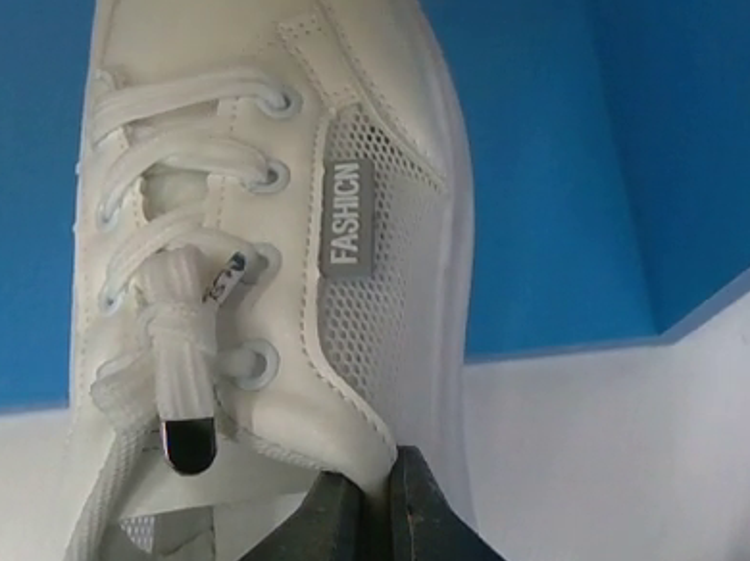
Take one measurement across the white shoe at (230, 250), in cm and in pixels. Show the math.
True size ~ 8.2 cm
Edge pixels: (77, 248), (469, 254)
Size in pixels = sqrt((469 - 77)**2 + (254 - 248)**2) = 392 px
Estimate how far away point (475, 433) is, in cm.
29.2
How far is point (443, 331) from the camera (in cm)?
15.9
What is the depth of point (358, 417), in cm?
13.1
